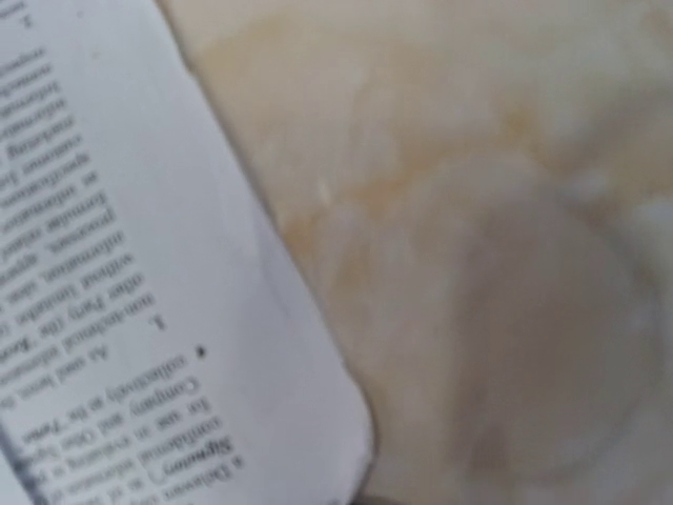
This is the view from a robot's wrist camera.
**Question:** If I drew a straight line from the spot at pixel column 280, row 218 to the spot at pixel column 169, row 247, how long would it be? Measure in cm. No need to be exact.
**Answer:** 2 cm

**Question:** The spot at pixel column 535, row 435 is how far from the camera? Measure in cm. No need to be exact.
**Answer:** 9 cm

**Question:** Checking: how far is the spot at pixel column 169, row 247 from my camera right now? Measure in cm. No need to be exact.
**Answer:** 10 cm

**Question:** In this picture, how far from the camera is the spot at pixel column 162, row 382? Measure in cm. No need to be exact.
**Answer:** 10 cm

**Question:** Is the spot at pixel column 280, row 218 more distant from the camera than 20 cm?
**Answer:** No

